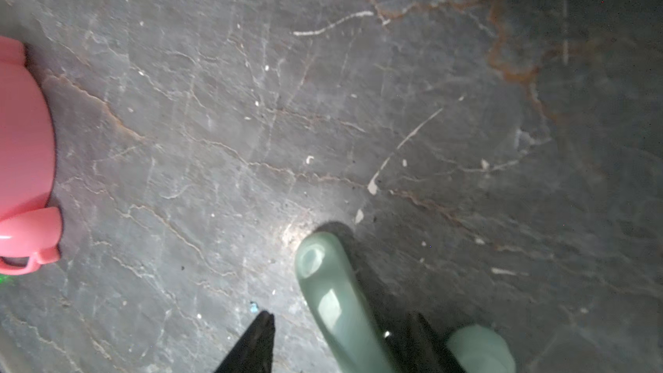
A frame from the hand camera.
the pale green knife at column 326, row 283 fingertip range: 1.4 cm
